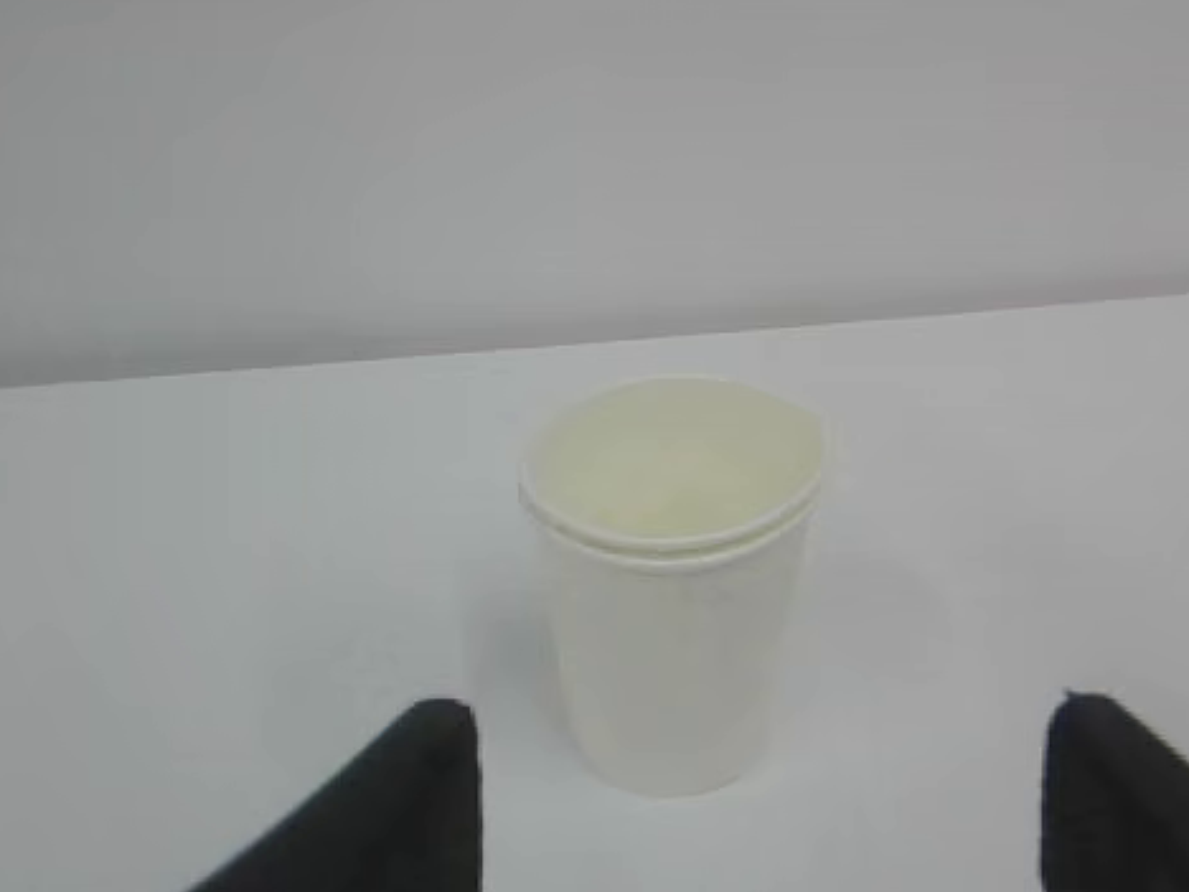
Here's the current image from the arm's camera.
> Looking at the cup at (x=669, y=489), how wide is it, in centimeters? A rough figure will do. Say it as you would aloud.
Six centimetres.
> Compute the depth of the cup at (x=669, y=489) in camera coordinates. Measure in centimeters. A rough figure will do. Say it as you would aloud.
Thirty-two centimetres.
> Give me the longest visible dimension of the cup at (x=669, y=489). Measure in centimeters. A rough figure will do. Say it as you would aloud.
Ten centimetres.
